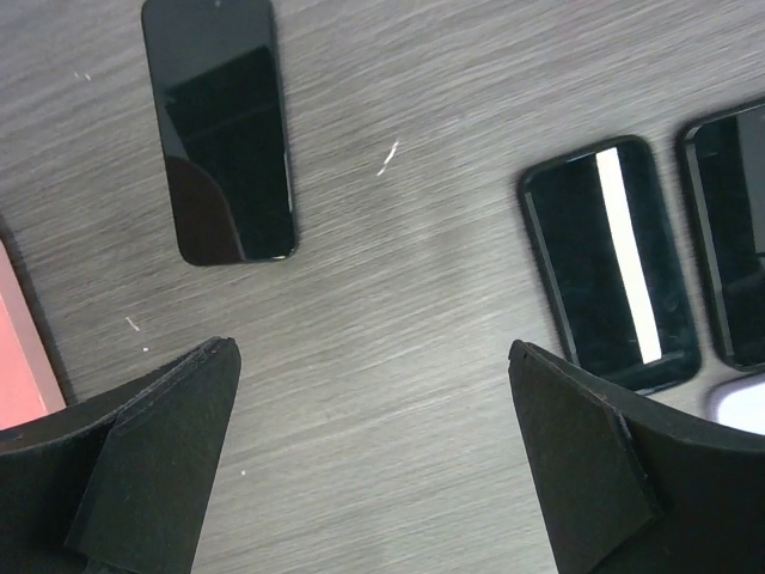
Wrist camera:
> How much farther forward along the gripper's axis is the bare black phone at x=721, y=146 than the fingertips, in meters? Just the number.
0.137
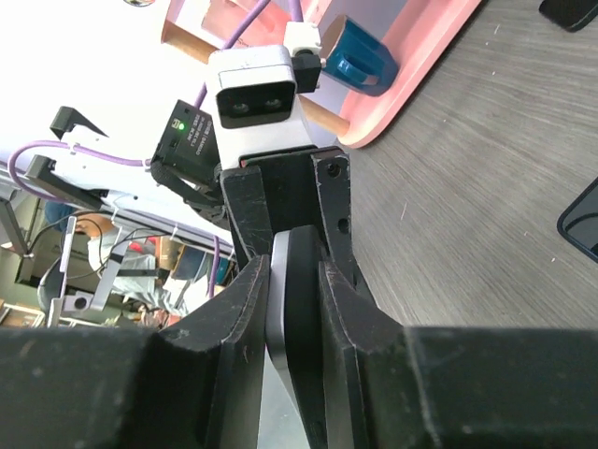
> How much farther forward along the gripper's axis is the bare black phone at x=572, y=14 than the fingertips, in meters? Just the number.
0.288
